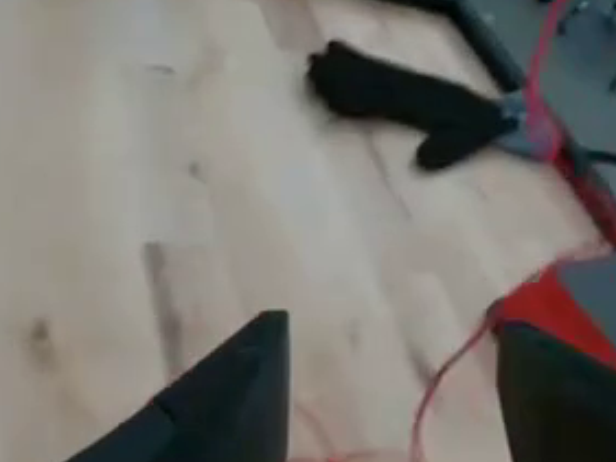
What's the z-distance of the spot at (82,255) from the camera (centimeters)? Its depth is about 34.1 centimeters.
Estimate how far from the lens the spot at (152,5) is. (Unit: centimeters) It's roughly 51.7 centimeters from the lens.
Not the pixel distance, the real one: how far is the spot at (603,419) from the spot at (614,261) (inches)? The distance is about 14.8 inches.
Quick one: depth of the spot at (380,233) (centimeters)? Roughly 43.8 centimeters.
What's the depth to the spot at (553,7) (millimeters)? The depth is 3135 millimeters.
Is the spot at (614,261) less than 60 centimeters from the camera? yes
